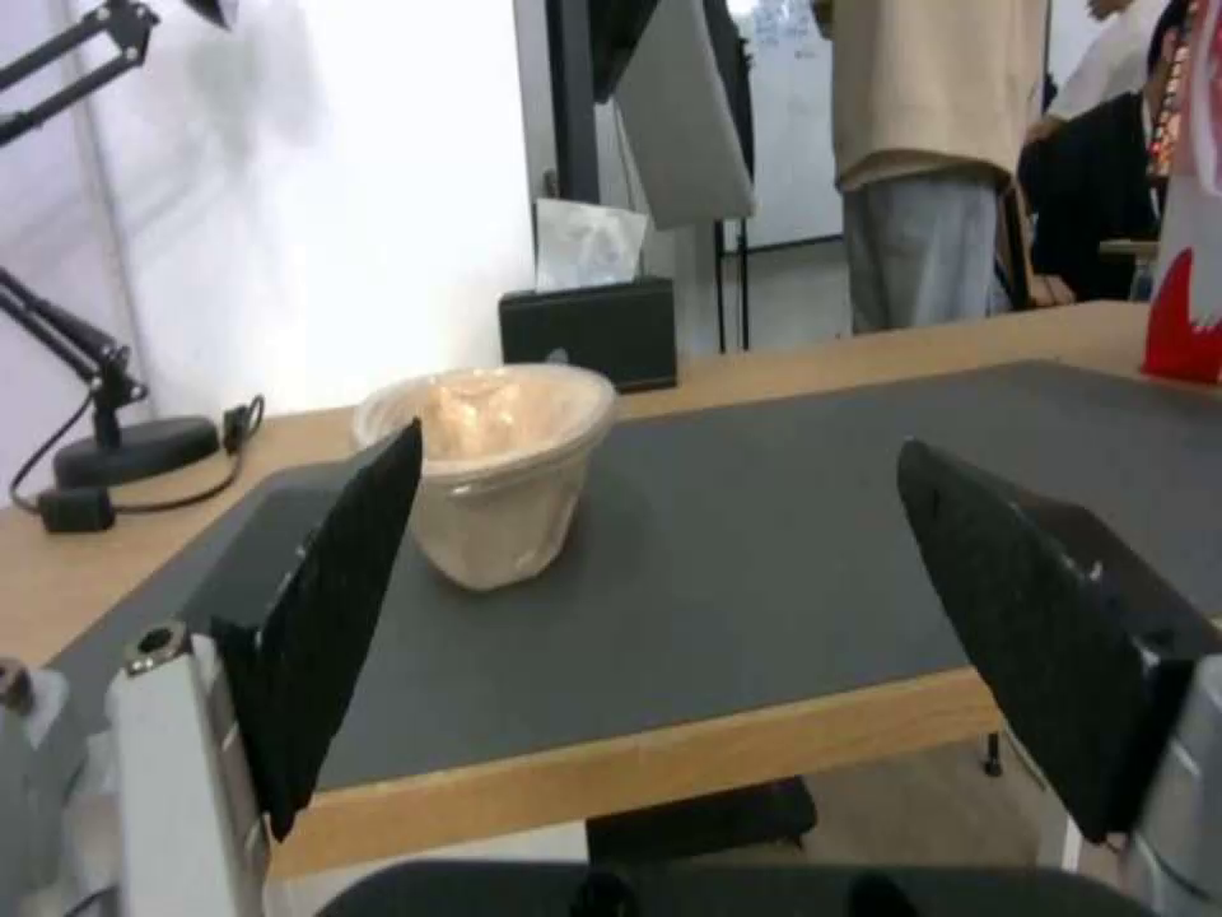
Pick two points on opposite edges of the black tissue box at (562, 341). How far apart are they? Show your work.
True size ~ 19.5 cm
Opposite edges: (502, 347), (674, 331)
Apparent size = sqrt((674 - 502)**2 + (347 - 331)**2) = 173 px
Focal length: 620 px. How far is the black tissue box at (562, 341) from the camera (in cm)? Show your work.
Depth = focal length * true size / apparent size = 620 * 19.5 / 173 = 69.9 cm
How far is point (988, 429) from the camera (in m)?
0.48
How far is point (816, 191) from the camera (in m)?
2.80
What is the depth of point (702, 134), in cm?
182.8
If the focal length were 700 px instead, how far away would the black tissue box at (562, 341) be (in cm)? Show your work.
Depth = focal length * true size / apparent size = 700 * 19.5 / 173 = 78.9 cm
